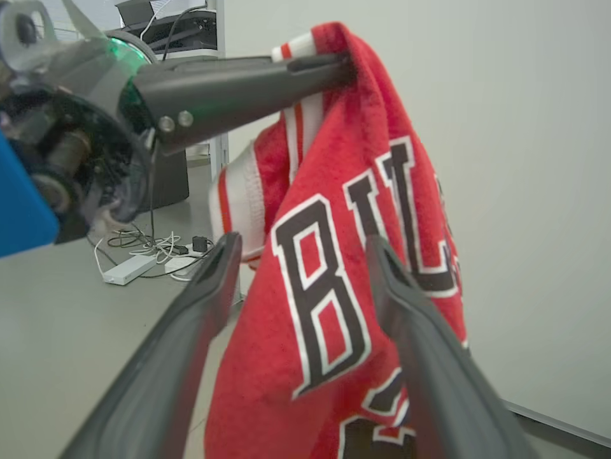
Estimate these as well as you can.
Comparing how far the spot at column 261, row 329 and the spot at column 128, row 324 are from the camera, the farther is the spot at column 128, row 324.
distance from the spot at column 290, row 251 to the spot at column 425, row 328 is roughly 5 centimetres
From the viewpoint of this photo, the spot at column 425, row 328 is 7 centimetres away.
